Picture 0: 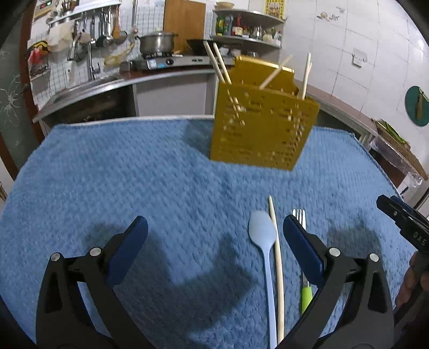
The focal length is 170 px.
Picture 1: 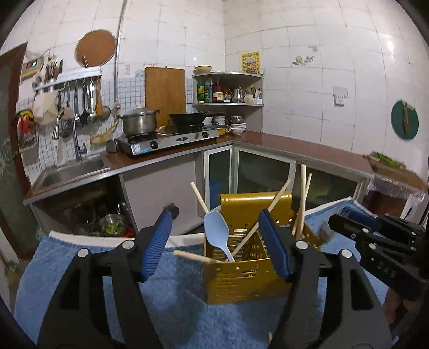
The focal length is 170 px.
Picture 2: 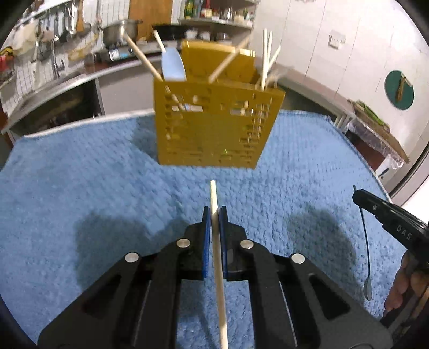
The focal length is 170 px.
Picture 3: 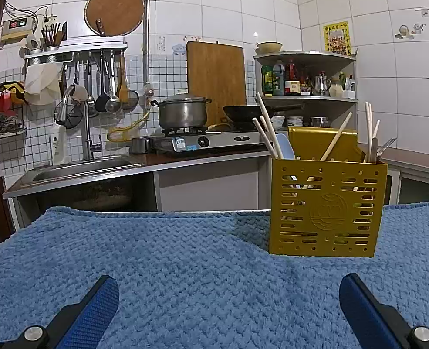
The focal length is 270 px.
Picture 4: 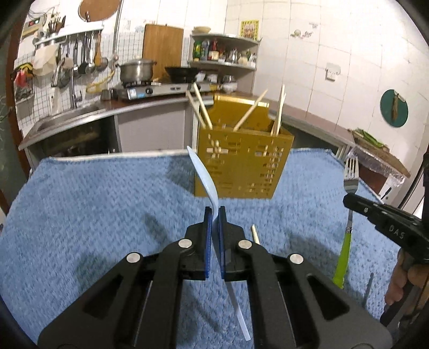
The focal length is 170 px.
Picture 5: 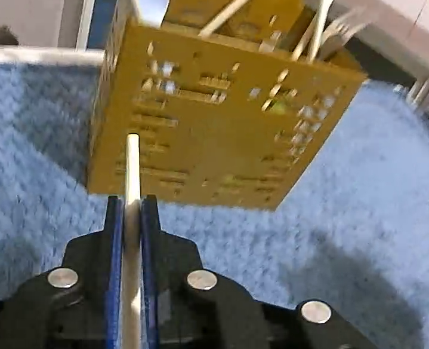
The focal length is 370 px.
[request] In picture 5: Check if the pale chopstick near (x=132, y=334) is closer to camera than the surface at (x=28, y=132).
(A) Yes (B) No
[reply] (A)
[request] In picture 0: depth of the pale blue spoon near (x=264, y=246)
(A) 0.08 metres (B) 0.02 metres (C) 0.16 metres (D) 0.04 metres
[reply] (C)
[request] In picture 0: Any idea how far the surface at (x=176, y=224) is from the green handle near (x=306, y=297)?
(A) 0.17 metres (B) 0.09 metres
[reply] (A)
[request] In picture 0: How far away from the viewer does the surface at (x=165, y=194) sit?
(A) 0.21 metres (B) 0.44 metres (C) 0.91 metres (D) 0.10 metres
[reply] (A)
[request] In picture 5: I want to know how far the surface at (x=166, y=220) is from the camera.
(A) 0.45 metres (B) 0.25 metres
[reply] (B)
